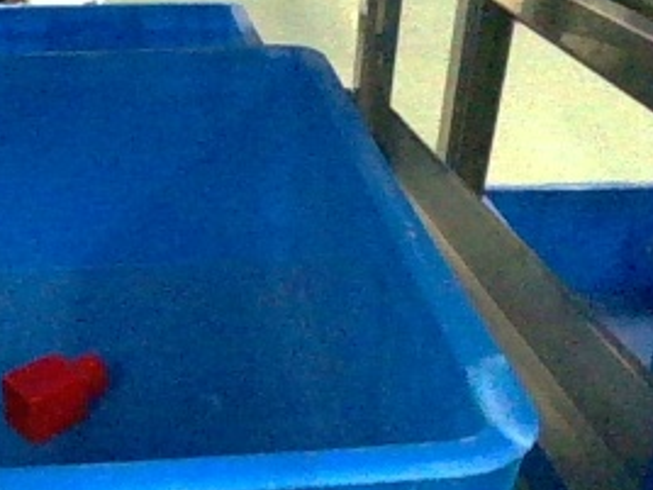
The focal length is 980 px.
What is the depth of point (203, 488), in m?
0.261
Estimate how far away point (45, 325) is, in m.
0.657
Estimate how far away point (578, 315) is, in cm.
63.7
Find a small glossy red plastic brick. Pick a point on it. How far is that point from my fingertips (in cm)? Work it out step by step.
Where the fingertips would meet: at (288, 435), depth ≈ 10.1 cm
Small glossy red plastic brick: at (49, 396), depth ≈ 54.0 cm
Ahead = object depth - fingertip depth = 54.0 - 10.1 = 43.9 cm
Right of the fingertips ≈ -9.2 cm
Down from the fingertips ≈ 7.7 cm
Total distance = sqrt(ahead^2 + right^2 + down^2) = sqrt(43.9^2 + (-9.2)^2 + 7.7^2) = 45.5 cm
